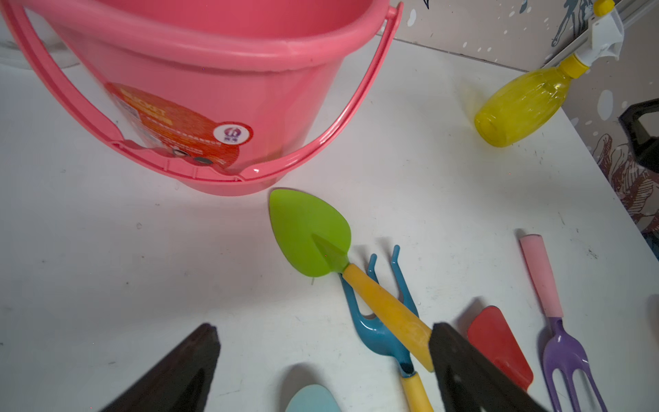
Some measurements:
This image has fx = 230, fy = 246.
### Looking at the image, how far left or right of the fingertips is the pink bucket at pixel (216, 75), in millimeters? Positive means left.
48

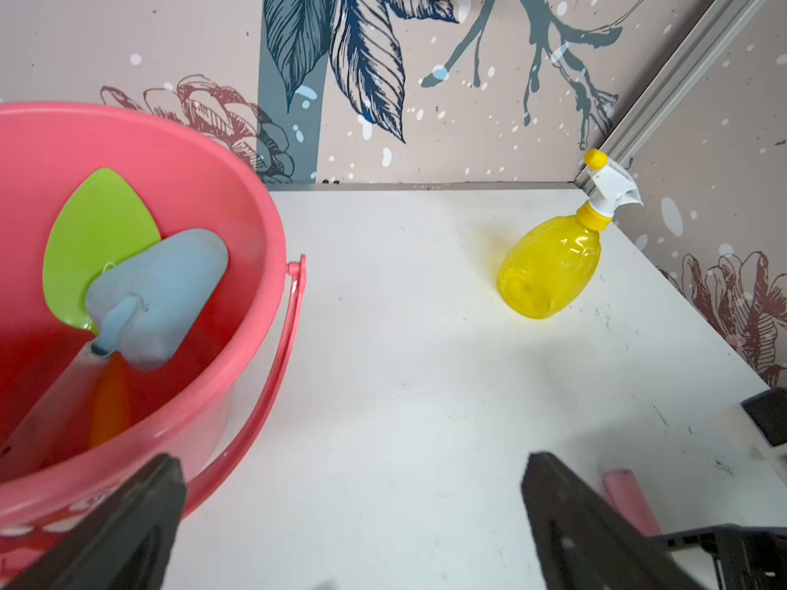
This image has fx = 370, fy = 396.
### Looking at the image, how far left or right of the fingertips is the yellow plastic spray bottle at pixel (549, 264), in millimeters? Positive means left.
-215

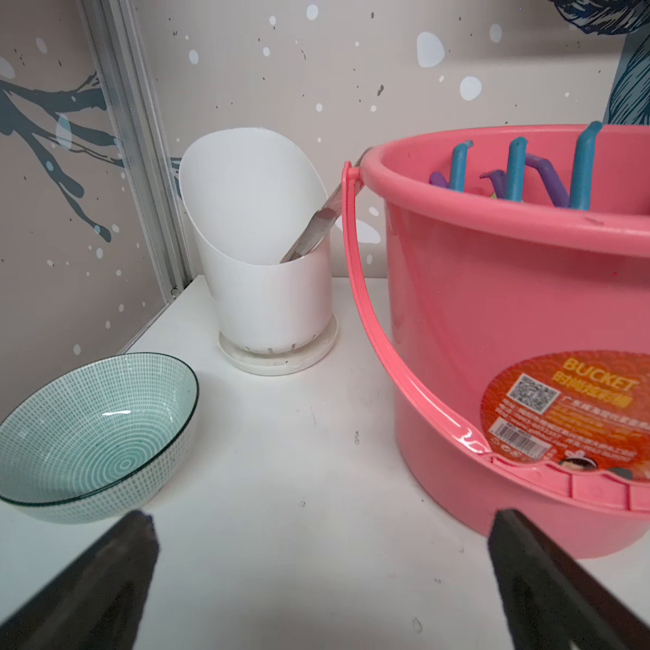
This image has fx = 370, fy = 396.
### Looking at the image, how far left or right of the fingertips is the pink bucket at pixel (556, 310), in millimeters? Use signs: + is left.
-73

